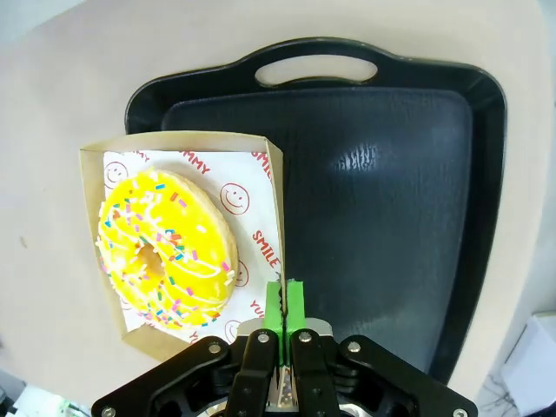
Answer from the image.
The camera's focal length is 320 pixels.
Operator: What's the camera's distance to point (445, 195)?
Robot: I'd say 23.3 cm.
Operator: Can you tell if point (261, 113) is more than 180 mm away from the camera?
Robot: Yep.
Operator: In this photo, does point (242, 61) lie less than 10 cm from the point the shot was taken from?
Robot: Nope.
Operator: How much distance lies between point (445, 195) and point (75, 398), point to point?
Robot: 65.6 cm or so.
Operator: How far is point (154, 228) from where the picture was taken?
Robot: About 14.1 cm from the camera.
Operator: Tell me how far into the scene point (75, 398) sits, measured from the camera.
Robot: 42.4 cm or so.
